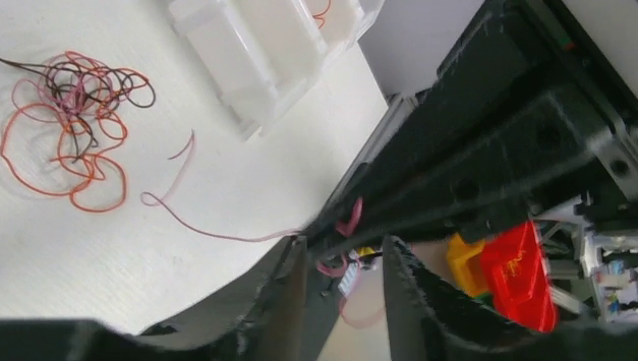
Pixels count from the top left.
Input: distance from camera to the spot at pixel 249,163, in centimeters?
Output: 54.3 cm.
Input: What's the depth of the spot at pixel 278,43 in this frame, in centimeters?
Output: 55.5 cm.
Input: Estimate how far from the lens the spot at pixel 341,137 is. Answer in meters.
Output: 0.696 m.
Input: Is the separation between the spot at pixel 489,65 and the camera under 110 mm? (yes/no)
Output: No.
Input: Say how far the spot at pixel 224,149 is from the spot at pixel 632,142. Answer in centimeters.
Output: 43.7 cm.
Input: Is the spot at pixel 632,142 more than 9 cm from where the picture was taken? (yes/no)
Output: Yes.
